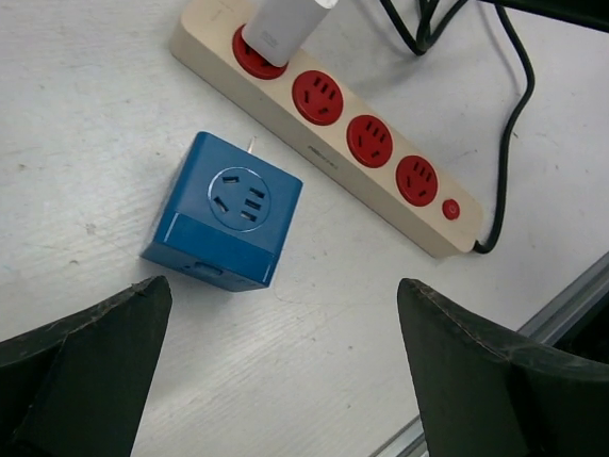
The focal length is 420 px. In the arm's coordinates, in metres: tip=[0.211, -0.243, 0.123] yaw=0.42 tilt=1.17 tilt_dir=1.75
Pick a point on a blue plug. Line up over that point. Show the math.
Blue plug: at (231, 205)
Spot straight below the gripper: (198, 305)
Gap right in the image ≈ -0.004 m
Gap up in the image ≈ 0.043 m
Image right, in the arm's axes = (cos(yaw), sin(yaw)) = (cos(0.42), sin(0.42)) = (0.913, 0.408)
Image up, in the arm's axes = (-sin(yaw), cos(yaw)) = (-0.408, 0.913)
Move = gap right * image right + gap up * image up = -0.004 * (0.913, 0.408) + 0.043 * (-0.408, 0.913) = (-0.021, 0.038) m
Goal = tip + move = (0.211, -0.243) + (-0.021, 0.038) = (0.190, -0.205) m
Distance to move = sqrt((-0.021)^2 + 0.038^2) = 0.043 m
Already lined up (within 0.02 m)? 0.043 >= 0.02, so no
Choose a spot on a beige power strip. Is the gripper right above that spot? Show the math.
Beige power strip: at (299, 100)
Spot straight below the gripper: (198, 305)
Gap right in the image ≈ 0.046 m
Gap up in the image ≈ 0.125 m
Image right, in the arm's axes = (cos(yaw), sin(yaw)) = (cos(0.42), sin(0.42)) = (0.913, 0.408)
Image up, in the arm's axes = (-sin(yaw), cos(yaw)) = (-0.408, 0.913)
Move = gap right * image right + gap up * image up = 0.046 * (0.913, 0.408) + 0.125 * (-0.408, 0.913) = (-0.009, 0.133) m
Goal = tip + move = (0.211, -0.243) + (-0.009, 0.133) = (0.202, -0.110) m
Distance to move = sqrt((-0.009)^2 + 0.133^2) = 0.133 m
Lined up (within 0.02 m)? 0.133 >= 0.02, so no
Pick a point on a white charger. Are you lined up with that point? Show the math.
White charger: at (295, 6)
Spot straight below the gripper: (198, 305)
Gap right in the image ≈ 0.017 m
Gap up in the image ≈ 0.144 m
Image right, in the arm's axes = (cos(yaw), sin(yaw)) = (cos(0.42), sin(0.42)) = (0.913, 0.408)
Image up, in the arm's axes = (-sin(yaw), cos(yaw)) = (-0.408, 0.913)
Move = gap right * image right + gap up * image up = 0.017 * (0.913, 0.408) + 0.144 * (-0.408, 0.913) = (-0.043, 0.138) m
Goal = tip + move = (0.211, -0.243) + (-0.043, 0.138) = (0.168, -0.105) m
Distance to move = sqrt((-0.043)^2 + 0.138^2) = 0.145 m
Lined up (within 0.02 m)? 0.145 >= 0.02, so no
